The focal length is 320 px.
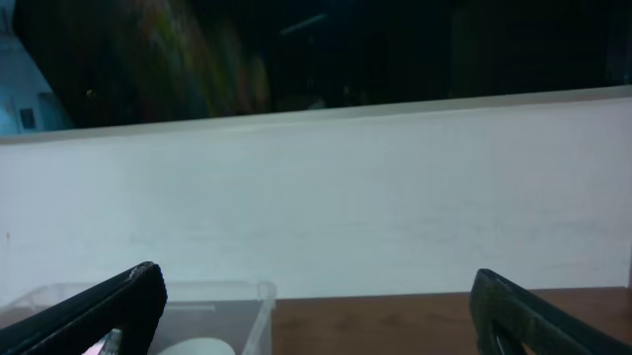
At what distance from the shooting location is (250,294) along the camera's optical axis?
0.468 meters

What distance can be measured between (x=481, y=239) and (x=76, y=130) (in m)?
0.883

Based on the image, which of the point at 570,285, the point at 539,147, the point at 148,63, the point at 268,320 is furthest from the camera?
the point at 148,63

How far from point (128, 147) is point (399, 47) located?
59.4cm

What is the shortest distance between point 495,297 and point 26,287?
0.946m

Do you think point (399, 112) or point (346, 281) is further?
point (346, 281)

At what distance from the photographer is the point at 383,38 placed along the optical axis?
688mm

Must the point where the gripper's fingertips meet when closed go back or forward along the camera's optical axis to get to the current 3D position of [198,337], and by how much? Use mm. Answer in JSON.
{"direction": "forward", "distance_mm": 394}

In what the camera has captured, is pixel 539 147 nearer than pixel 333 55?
Yes

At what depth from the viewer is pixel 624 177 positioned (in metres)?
0.575

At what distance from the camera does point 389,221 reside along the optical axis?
617 mm

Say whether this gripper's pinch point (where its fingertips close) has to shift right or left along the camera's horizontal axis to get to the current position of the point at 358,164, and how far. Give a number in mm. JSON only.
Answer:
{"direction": "right", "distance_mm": 86}

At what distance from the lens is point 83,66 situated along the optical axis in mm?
732

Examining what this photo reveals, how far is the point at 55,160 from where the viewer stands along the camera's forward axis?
642 millimetres

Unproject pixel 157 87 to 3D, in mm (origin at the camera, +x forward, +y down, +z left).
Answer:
(728, -203, 356)

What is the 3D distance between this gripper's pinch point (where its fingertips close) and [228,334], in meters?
0.459

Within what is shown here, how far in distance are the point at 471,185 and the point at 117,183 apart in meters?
0.692

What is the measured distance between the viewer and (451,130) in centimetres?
58.1

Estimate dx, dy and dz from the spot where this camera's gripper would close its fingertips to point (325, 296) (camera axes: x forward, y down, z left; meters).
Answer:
(0.560, 0.211, -0.025)

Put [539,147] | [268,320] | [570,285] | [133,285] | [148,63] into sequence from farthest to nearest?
[148,63] → [570,285] → [539,147] → [268,320] → [133,285]

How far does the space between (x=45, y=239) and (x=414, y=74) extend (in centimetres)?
86.7

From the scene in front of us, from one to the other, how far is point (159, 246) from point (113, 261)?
0.373 feet

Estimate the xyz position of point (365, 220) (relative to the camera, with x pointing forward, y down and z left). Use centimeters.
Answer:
(61.9, 8.5, -10.2)

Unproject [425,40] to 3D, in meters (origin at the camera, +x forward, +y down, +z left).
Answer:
(0.684, -0.291, -0.240)

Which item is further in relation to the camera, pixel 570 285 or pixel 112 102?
pixel 112 102

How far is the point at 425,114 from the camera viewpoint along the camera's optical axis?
1.899 ft

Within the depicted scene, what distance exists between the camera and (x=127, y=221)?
65.3 cm
